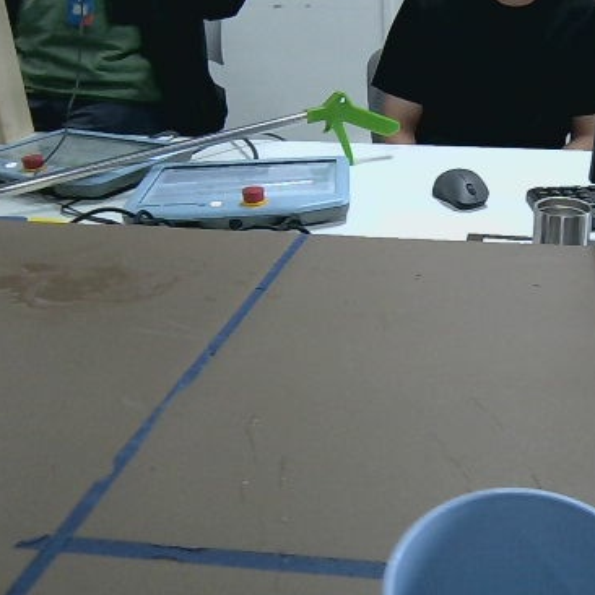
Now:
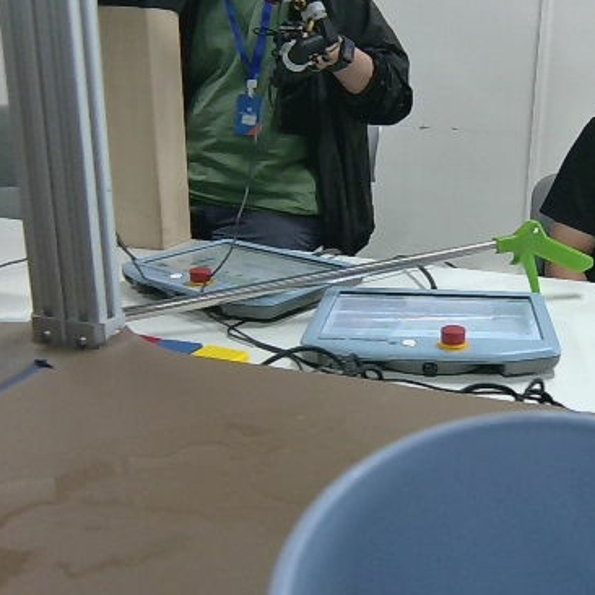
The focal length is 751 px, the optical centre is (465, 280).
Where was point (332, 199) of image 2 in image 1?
[171, 84]
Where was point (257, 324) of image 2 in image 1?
[90, 201]
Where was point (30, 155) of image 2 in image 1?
out of view
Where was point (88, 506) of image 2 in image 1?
out of view
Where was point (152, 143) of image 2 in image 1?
out of view
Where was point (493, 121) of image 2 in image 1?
out of view
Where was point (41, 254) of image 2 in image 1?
out of view
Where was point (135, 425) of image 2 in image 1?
out of view
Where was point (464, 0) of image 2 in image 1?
out of view
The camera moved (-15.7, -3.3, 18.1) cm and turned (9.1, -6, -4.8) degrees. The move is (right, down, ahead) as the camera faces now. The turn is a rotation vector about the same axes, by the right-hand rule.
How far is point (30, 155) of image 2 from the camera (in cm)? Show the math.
In image 1: out of view, so can't triangulate
Depth ~ 56.1 cm
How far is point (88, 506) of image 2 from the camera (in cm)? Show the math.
In image 1: out of view, so can't triangulate
Depth ~ 40.2 cm
